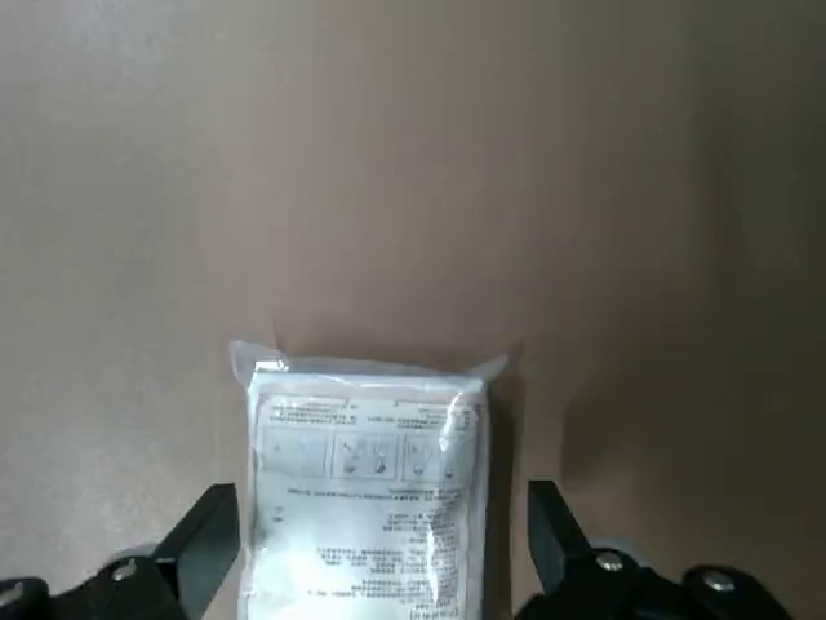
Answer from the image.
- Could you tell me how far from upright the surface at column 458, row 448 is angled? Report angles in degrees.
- roughly 68°
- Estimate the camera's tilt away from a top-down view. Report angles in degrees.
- roughly 3°
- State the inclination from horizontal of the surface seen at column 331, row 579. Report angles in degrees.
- roughly 7°
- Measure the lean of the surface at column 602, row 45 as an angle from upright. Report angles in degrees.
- roughly 90°
